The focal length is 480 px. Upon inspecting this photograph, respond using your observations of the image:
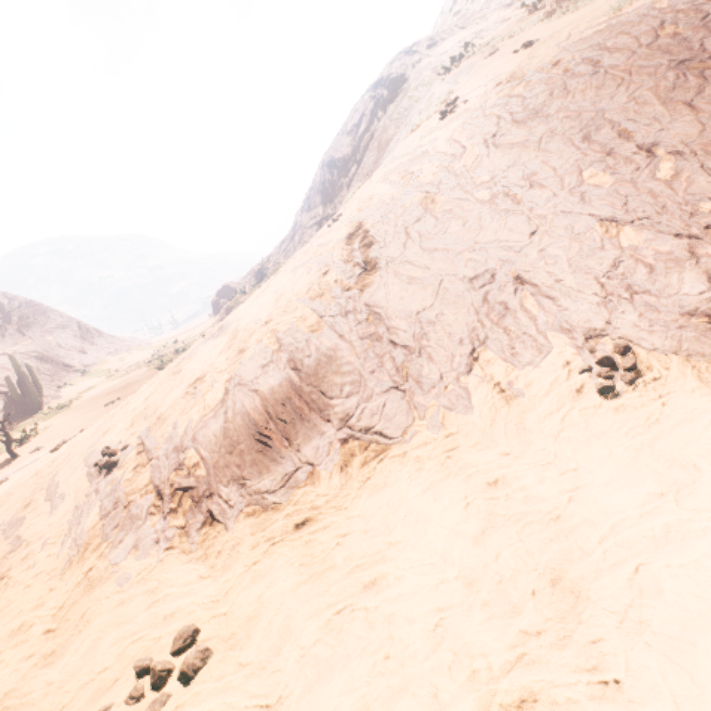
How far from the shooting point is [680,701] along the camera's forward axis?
2313 millimetres

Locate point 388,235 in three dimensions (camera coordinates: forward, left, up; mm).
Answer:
(8095, -566, 2093)

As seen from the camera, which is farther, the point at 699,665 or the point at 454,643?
the point at 454,643

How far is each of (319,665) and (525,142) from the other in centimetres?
795

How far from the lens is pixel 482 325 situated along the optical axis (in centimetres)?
605

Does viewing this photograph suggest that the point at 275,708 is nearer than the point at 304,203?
Yes

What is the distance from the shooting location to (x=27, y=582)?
570 cm

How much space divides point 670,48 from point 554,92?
1.71 m

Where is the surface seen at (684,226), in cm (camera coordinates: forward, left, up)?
(557, -379, 151)

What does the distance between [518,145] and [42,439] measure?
62.6ft

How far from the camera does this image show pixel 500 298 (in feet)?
20.2

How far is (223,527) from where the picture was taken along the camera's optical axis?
5239 mm

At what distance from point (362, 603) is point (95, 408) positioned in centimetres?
2045

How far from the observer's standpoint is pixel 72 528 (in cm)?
610

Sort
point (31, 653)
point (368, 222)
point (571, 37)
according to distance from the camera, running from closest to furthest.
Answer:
1. point (31, 653)
2. point (368, 222)
3. point (571, 37)

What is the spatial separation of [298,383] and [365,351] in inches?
39.7

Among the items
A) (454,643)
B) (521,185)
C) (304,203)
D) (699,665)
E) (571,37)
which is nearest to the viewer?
(699,665)

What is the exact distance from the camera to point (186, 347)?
29177mm

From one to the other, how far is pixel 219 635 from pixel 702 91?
8.80 meters

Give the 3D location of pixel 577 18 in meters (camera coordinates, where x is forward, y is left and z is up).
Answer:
(10.70, -5.17, 7.87)

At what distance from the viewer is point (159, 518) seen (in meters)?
5.39

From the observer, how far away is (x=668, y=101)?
6.81 metres
